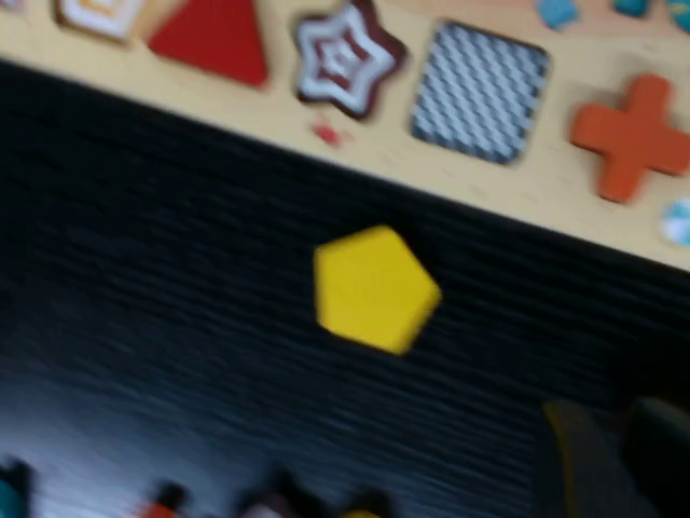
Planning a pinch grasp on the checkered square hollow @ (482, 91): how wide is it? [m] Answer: 0.034 m
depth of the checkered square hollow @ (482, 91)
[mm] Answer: 188 mm
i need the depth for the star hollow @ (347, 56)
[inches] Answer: 7.4 in
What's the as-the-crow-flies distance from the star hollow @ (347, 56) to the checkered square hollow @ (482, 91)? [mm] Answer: 40 mm
